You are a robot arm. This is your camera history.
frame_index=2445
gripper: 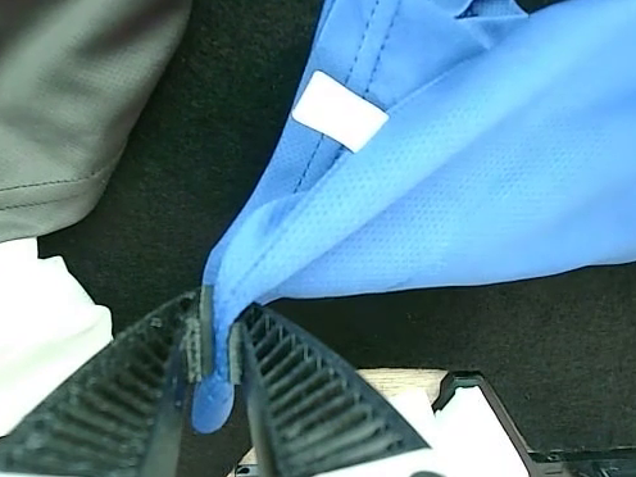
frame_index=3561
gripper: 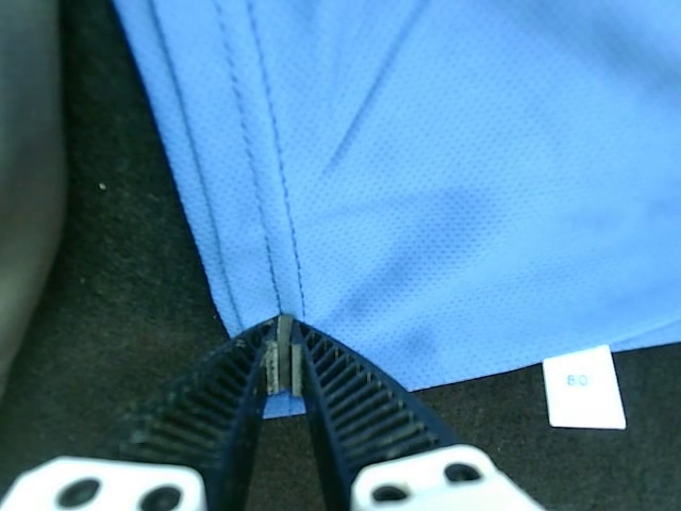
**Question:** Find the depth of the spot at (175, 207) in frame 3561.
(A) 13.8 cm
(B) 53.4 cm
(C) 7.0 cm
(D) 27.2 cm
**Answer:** (A) 13.8 cm

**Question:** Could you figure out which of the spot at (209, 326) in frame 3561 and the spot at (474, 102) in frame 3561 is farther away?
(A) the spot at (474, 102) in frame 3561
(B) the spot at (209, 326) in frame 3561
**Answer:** (B) the spot at (209, 326) in frame 3561

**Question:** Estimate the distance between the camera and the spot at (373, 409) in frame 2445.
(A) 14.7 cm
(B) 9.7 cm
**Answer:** (B) 9.7 cm

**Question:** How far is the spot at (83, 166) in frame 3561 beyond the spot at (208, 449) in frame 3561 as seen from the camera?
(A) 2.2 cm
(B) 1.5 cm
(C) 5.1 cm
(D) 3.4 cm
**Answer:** (C) 5.1 cm

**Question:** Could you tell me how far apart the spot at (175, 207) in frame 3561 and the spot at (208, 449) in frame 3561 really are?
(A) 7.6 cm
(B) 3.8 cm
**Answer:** (A) 7.6 cm

